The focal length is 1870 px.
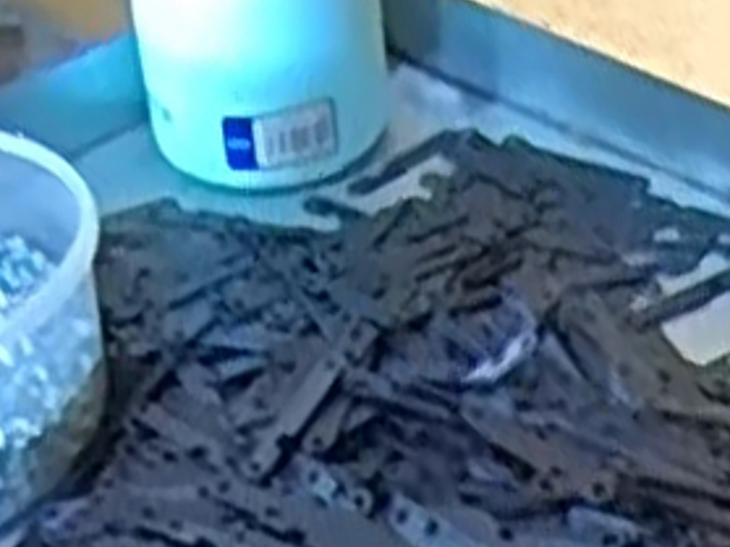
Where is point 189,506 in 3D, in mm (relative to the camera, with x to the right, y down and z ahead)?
(-48, 64, 522)

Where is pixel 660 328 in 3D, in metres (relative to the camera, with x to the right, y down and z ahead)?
(0.092, 0.017, 0.587)

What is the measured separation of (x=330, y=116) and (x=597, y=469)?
217mm

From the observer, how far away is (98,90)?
2.381ft

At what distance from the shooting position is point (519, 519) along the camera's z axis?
50.2cm

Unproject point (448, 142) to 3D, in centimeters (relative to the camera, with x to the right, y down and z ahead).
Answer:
(3.2, -5.0, 70.6)

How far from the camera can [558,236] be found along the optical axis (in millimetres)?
640

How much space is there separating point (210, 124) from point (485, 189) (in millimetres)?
104

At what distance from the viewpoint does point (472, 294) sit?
60.8 cm

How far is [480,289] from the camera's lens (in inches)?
24.16

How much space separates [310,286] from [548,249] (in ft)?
0.271

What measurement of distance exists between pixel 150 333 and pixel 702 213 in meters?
0.194

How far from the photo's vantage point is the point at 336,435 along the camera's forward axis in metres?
0.539

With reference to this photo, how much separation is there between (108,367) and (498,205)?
0.517 ft

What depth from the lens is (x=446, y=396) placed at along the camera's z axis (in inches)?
21.59

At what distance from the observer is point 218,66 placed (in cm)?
66.4

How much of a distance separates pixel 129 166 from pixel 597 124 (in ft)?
0.601

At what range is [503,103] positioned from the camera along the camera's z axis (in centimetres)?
72.5
